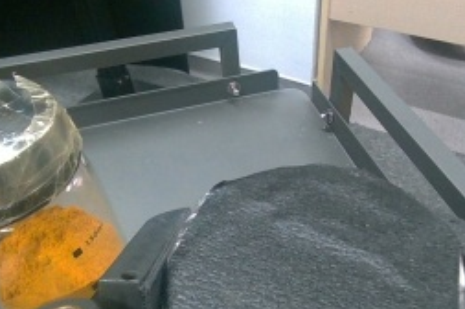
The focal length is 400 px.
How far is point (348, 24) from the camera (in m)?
1.723
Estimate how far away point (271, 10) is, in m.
1.601
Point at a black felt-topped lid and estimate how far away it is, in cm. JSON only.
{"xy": [313, 304], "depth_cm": 7.0}
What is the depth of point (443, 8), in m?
1.224
